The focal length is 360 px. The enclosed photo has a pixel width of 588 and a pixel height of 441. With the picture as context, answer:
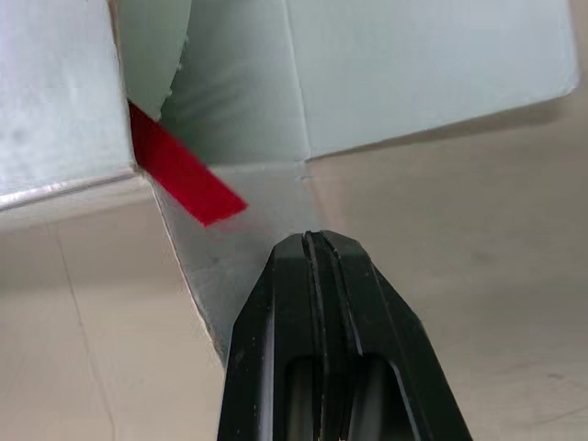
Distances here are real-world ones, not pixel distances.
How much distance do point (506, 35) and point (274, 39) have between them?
7.4 centimetres

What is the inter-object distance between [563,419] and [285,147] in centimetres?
12.4

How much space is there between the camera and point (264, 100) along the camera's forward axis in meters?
0.132

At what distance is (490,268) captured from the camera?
0.374ft

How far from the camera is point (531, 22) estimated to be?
0.100 metres

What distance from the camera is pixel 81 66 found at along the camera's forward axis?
61mm

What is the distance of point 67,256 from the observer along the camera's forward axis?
0.678ft

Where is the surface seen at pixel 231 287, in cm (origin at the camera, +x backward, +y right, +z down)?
(-8.7, -1.5, 1.6)

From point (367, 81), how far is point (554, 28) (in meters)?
0.053

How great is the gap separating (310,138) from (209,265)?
64mm

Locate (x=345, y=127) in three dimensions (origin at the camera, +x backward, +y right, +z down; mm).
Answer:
(-127, 18, -32)

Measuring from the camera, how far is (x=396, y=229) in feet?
0.411

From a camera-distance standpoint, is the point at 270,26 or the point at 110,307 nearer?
the point at 270,26

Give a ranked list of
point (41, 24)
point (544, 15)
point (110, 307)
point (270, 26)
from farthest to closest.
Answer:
1. point (110, 307)
2. point (270, 26)
3. point (544, 15)
4. point (41, 24)

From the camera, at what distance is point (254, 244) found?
108 mm

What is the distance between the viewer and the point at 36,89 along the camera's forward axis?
0.209 ft

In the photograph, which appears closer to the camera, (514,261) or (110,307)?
(514,261)
